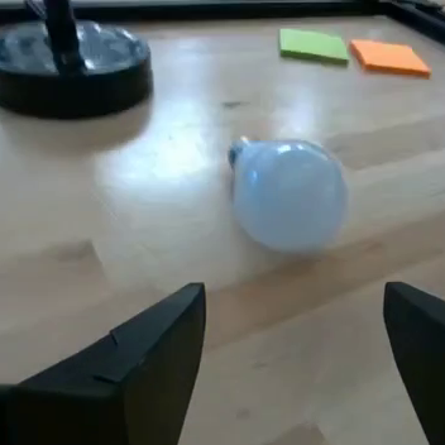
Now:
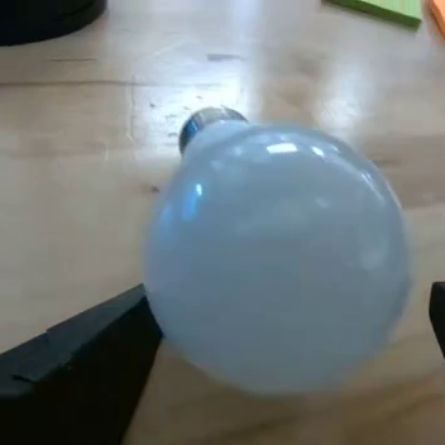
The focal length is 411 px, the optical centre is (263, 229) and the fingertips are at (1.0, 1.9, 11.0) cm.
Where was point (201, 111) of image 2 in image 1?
[235, 140]
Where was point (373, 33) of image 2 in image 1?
[319, 73]
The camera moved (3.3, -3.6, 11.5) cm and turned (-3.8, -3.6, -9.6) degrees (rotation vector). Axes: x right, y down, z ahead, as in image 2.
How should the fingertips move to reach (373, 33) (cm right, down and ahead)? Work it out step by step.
Same point in image 1: (319, 73)
Lens distortion: small
Corrected for the turn = (319, 73) rotated by (3.8, 3.6, 9.6) degrees = (376, 53)
Parallax in y = 53 - 33 = 20 px
Pixels from centre = 53 - 229 = -176 px
Depth = (focal length * move down - pixels from centre * move ahead) / parallax = (411 * (-3.6) - (-176) * 11.5) / 20 = (-1479.6 - (-2024)) / 20 = 544.4 / 20 = 27.2 cm
Right of the camera = (x - centre x) * depth / focal length = (373 - 263) * 27.2 / 411 = 7.3 cm
Down from the camera = (y - centre y) * depth / focal length = (33 - 229) * 27.2 / 411 = -13.0 cm
Offset = (right, down, depth) - fingertips = (7.3, -13.0, 27.2) - (1.0, 1.9, 11.0) = (6.3, -14.9, 16.2) cm
Between the fingers? no
